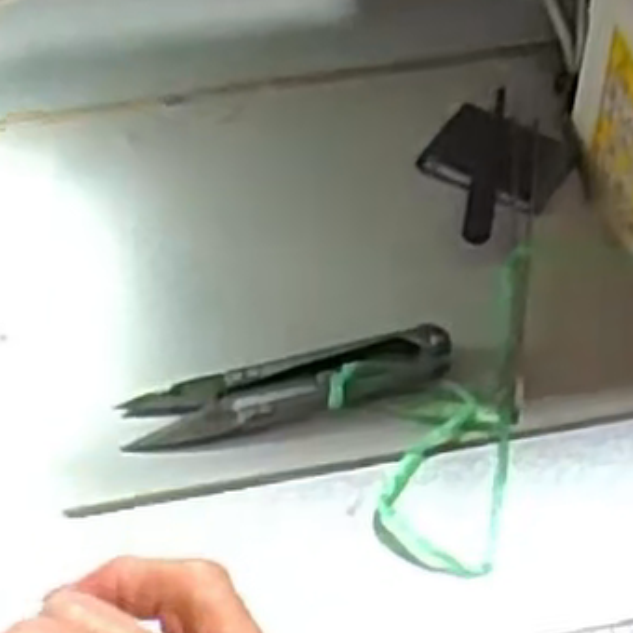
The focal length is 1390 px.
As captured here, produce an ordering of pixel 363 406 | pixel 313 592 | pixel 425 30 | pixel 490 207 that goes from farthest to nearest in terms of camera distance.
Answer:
pixel 425 30
pixel 490 207
pixel 363 406
pixel 313 592

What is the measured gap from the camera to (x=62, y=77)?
0.52 meters

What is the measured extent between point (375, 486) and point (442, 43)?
19.9cm

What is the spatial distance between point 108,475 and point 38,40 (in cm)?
21.1

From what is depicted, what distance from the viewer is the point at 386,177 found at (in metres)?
0.48

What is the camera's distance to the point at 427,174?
474 millimetres

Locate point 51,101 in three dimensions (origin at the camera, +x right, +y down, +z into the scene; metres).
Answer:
(-0.097, -0.078, 0.513)

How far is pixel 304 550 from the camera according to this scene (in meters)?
0.38

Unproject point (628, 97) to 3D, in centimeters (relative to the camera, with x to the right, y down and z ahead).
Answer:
(9.5, -6.6, 43.3)

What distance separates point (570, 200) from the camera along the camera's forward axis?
1.542 feet

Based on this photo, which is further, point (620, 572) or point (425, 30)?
point (425, 30)

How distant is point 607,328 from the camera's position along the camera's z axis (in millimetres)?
428

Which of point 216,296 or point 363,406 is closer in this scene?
point 363,406

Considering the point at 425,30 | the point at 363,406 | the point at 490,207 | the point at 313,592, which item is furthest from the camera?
the point at 425,30

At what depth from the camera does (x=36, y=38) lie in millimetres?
532

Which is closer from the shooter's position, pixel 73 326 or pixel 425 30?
pixel 73 326

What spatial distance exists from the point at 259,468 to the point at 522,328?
9.2 cm

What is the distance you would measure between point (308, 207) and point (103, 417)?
4.40 inches

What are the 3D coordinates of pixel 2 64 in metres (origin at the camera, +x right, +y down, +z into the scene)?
(-0.116, -0.093, 0.523)

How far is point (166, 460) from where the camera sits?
15.59 inches

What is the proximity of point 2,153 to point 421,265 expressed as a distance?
0.15m

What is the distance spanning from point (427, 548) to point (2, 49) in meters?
0.27

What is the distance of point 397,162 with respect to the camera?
480mm
